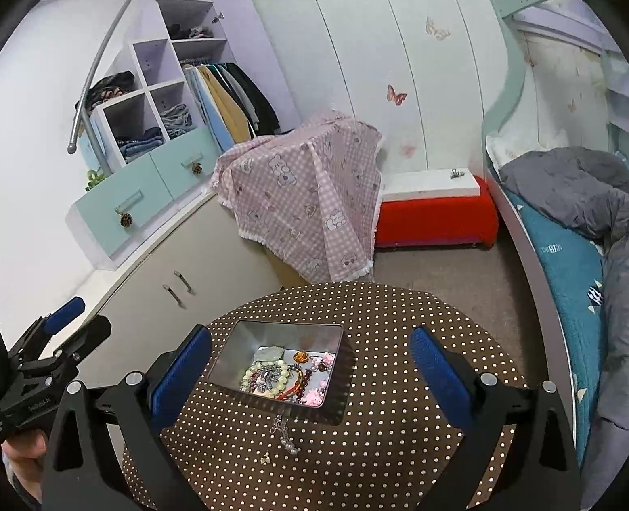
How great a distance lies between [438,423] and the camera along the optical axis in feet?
0.604

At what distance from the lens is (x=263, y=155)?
90.4cm

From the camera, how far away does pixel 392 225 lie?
1320 millimetres

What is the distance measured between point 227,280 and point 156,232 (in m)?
0.376

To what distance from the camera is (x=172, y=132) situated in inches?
35.01

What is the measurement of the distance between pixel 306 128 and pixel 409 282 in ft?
3.101

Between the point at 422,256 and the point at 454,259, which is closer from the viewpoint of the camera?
the point at 454,259

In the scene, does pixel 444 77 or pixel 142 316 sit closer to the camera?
pixel 142 316

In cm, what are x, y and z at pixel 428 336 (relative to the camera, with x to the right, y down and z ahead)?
(4.9, 3.4, 9.4)

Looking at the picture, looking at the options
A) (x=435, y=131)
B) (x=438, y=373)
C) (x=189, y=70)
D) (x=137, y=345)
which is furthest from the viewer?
(x=435, y=131)

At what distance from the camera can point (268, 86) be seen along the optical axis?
1.247 metres

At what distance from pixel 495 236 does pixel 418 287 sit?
0.545 m

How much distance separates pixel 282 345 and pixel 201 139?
3.485 ft

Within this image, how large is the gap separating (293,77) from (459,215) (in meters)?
1.248

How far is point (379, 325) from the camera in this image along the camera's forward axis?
306 mm

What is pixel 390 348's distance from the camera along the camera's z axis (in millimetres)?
276

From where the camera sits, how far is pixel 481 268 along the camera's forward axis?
44.08 inches

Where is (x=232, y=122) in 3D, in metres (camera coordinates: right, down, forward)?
(-0.401, -0.654, 1.056)

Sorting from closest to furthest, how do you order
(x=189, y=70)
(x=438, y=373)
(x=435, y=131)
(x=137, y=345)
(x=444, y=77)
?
(x=438, y=373), (x=137, y=345), (x=189, y=70), (x=444, y=77), (x=435, y=131)

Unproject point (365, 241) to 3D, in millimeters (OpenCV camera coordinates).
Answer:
(233, -64, 1124)

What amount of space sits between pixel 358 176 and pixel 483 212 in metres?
0.684

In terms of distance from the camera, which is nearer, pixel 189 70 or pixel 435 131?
pixel 189 70

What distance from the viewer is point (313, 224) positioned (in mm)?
980
